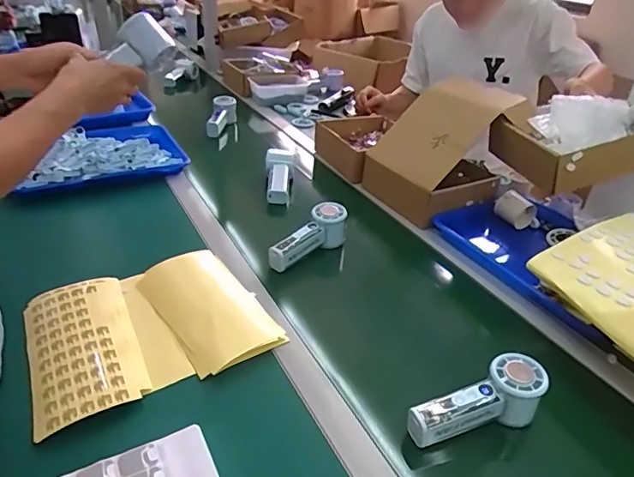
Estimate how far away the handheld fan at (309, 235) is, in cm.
77.7
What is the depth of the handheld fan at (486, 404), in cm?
51.9
